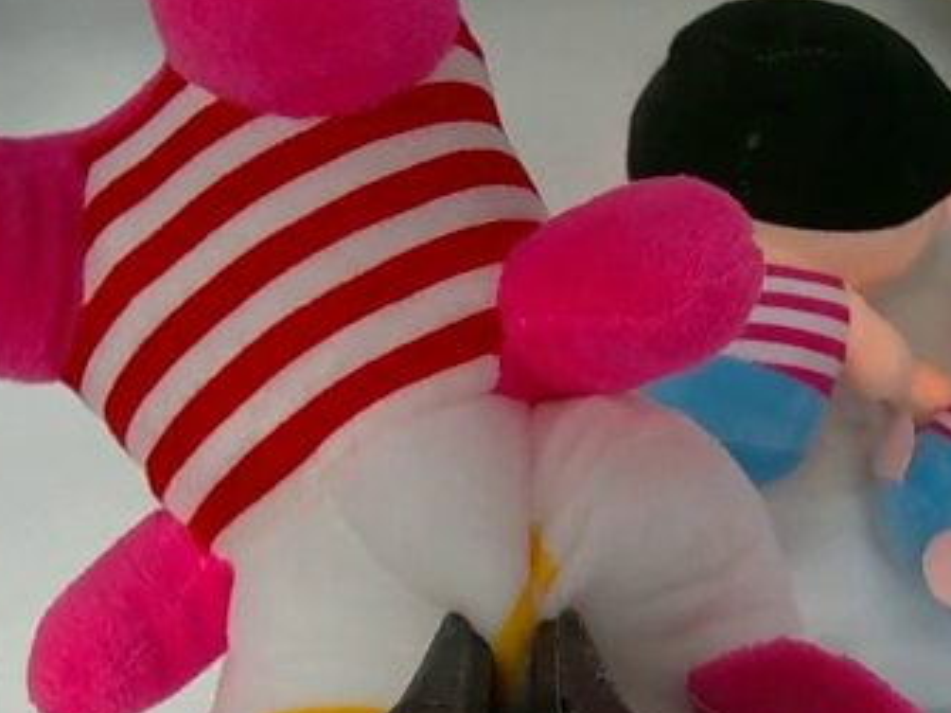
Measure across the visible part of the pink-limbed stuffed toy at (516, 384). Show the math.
Real span ≈ 10.1 cm
Opposite edges: (222, 654), (723, 196)
Apparent span = √((723 - 222)² + (654 - 196)²) = 679 px
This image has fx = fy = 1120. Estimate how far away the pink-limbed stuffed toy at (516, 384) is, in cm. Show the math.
Depth = focal length × real span / apparent span = 1120 × 10.1 / 679 = 16.7 cm
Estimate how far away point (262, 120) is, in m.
0.163
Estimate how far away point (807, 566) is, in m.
0.420
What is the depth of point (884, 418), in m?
0.424
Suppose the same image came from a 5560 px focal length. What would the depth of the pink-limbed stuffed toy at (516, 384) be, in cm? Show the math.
Depth = focal length × real span / apparent span = 5560 × 10.1 / 679 = 82.7 cm
